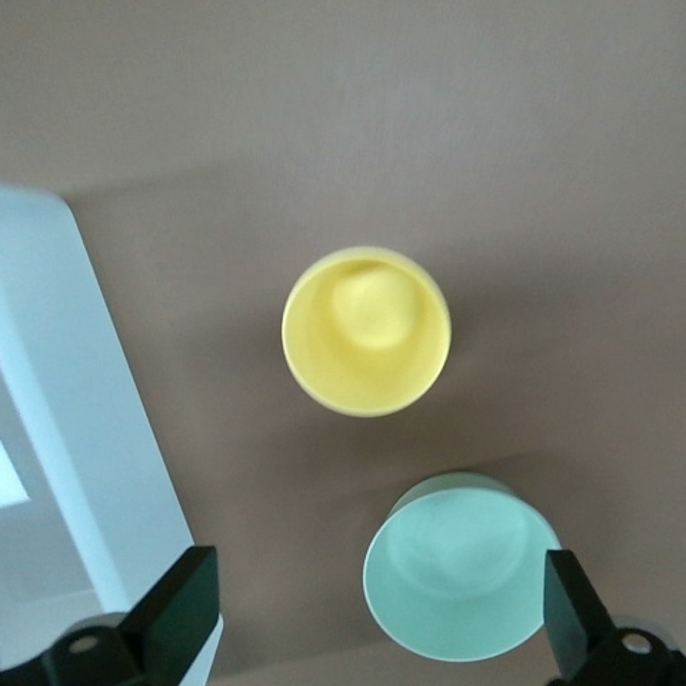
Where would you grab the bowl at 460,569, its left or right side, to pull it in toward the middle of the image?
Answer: left
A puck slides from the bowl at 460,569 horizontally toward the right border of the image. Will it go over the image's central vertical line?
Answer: no
